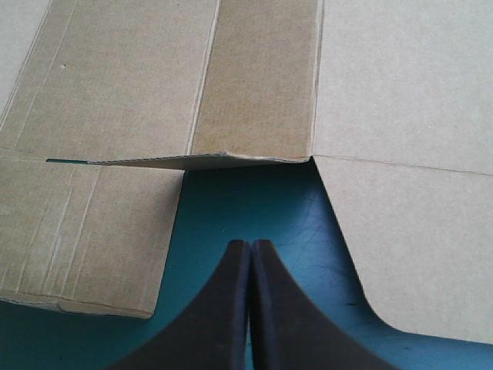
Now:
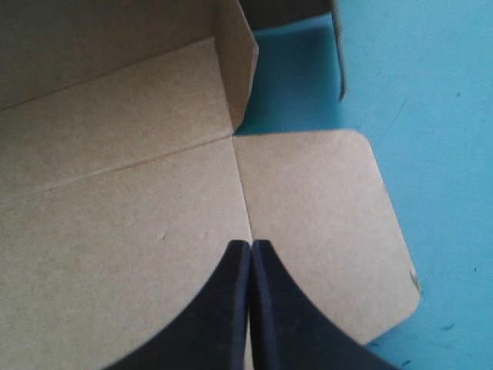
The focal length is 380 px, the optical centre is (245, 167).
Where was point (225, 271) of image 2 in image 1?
on the gripper
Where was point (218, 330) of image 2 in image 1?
on the gripper
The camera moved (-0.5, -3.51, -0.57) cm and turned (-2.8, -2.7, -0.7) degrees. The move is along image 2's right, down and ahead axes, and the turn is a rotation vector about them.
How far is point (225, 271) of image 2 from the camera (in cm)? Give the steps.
Same point in image 1: it moves with the camera, so can't triangulate
Estimated depth ≈ 9.6 cm
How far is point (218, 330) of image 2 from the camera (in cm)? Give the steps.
Same point in image 1: it moves with the camera, so can't triangulate
Estimated depth ≈ 7.2 cm
